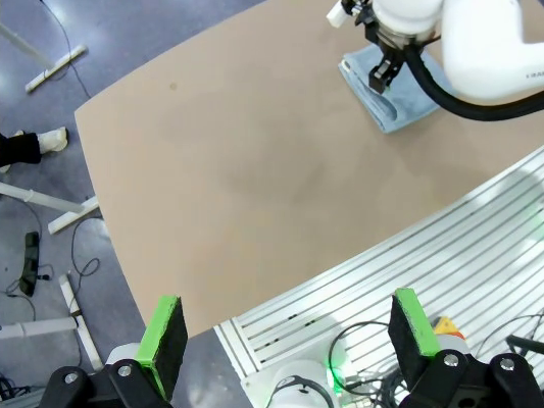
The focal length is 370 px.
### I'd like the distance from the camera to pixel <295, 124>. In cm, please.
71.4 centimeters.

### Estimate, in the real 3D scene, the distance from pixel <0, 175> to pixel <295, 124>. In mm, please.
2129 millimeters.

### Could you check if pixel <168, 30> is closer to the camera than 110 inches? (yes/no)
Yes.

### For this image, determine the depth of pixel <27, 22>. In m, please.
2.135 meters.

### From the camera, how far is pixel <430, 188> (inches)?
25.7 inches.

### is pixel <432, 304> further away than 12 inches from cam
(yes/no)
Yes.

